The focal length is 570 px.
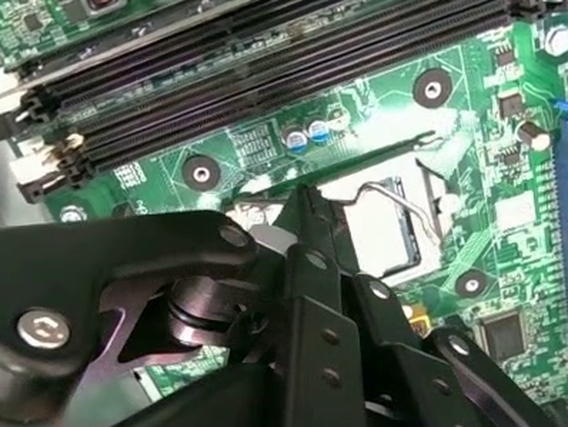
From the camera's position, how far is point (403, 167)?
0.181m

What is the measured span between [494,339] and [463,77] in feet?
0.338

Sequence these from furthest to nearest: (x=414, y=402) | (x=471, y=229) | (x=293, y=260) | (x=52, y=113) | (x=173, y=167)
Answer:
1. (x=471, y=229)
2. (x=173, y=167)
3. (x=52, y=113)
4. (x=293, y=260)
5. (x=414, y=402)

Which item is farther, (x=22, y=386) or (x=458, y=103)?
(x=458, y=103)

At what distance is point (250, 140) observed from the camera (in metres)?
0.176

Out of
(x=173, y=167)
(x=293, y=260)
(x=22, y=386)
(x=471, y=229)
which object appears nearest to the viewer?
(x=22, y=386)

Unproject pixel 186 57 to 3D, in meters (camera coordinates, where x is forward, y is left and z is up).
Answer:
(0.157, 0.027, 0.042)

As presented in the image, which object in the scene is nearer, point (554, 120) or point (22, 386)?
point (22, 386)

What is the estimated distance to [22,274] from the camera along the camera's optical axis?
3.00 inches

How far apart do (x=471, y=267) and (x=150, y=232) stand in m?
0.140

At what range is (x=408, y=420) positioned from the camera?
8.6cm

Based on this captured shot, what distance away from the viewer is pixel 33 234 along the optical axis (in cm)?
8.5

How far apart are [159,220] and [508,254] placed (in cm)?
14.4

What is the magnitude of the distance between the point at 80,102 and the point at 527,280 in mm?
166

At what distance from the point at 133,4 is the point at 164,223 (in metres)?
0.076

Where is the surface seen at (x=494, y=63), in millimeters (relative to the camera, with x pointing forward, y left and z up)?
(174, -63, 45)

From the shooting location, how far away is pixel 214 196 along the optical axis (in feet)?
0.598

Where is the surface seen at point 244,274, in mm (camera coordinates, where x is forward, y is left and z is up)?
(111, 8, -12)

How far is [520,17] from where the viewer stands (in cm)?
16.0

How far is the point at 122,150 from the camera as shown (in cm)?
16.9

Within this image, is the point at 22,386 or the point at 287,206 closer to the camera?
the point at 22,386

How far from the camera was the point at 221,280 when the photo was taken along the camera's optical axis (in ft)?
0.355

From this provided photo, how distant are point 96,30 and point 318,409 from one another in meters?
0.125
